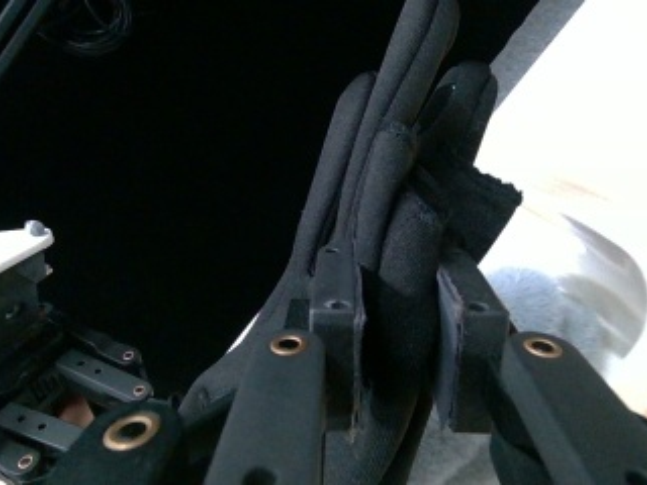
> Which is further into the scene, the surface at (362, 55) or the glove near (393, 190)?
surface at (362, 55)
> Judging from the image, how far is the glove near (393, 190) from the surface at (595, 37) (centimeters)? Number only.
38.0
> Compare the surface at (595, 37) with the surface at (611, 356): which one is closer to the camera?
surface at (611, 356)
> What's the depth to the surface at (47, 205) (centimeters)? Number only.
80.8
> What's the range from the camera to the surface at (550, 326) (centimeters)? Number only.
22.2
> What's the depth of the surface at (122, 384) in this frame (centimeters)? Number only.
20.6
> What's the distance between the surface at (47, 205) and the surface at (362, 55) (centimeters)? Number only.
64.8
> Can you tell how far the surface at (25, 405) is from the camera (centimeters)? Number only.
19.8
